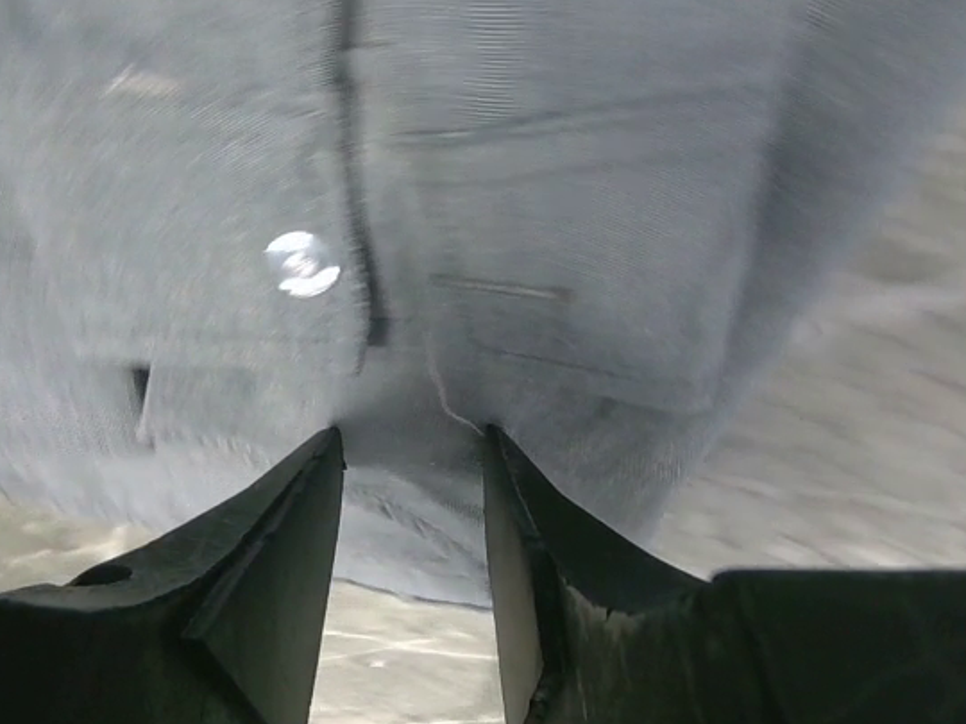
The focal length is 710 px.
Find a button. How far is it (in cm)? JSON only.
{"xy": [303, 263], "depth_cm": 12.8}
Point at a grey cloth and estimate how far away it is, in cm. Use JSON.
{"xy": [582, 158], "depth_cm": 10.6}
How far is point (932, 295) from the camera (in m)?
0.110
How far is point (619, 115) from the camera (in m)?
0.101
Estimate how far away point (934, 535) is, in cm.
14.4
